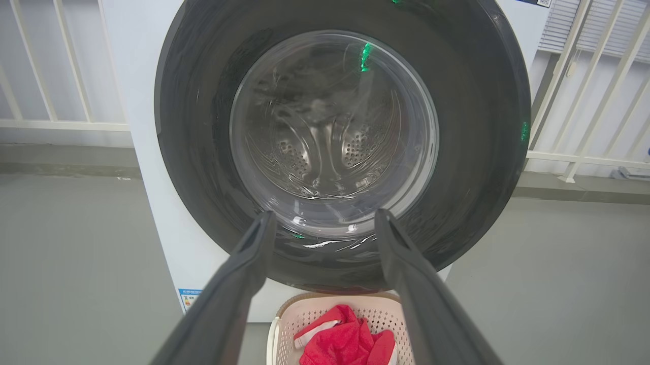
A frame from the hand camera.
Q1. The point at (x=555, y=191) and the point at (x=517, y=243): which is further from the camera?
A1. The point at (x=555, y=191)

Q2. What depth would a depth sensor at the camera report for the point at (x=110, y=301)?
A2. 0.57m

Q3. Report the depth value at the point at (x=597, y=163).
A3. 1.40m

